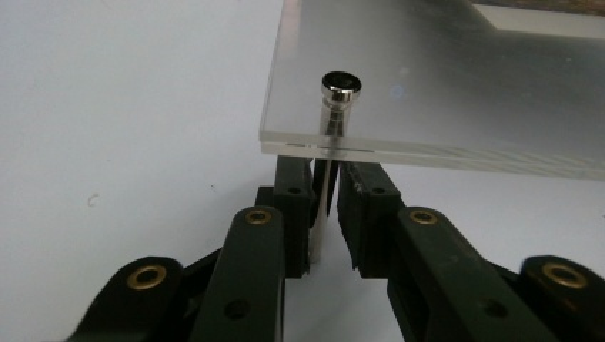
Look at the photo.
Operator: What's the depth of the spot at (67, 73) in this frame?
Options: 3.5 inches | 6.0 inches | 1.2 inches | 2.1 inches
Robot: 6.0 inches
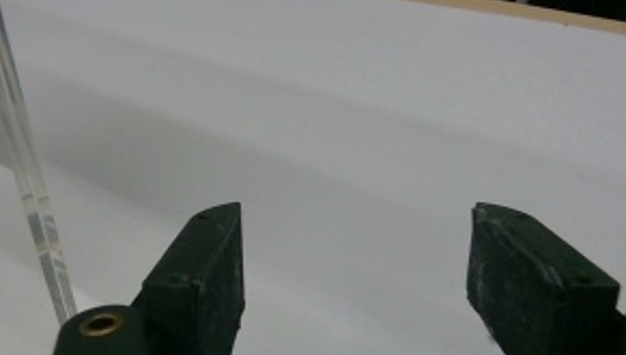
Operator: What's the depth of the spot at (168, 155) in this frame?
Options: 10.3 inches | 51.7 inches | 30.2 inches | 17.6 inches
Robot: 10.3 inches
